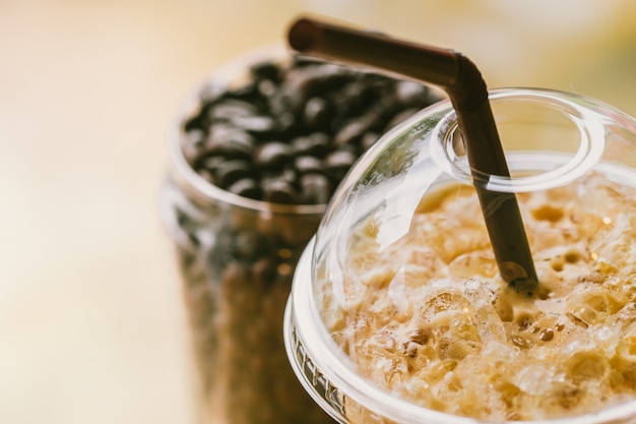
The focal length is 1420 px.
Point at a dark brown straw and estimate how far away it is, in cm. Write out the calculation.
Location: (467, 120)
Edges: (309, 18), (536, 283)
Size in pixels = √((536 − 309)² + (283 − 18)²) = 349 px
Real size ≈ 8.5 cm
Depth = focal length × real size ÷ size in pixels = 1420 × 8.5 ÷ 349 = 34.6 cm
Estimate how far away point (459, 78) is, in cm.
34.5
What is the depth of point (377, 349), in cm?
35.2
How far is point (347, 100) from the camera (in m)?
0.519
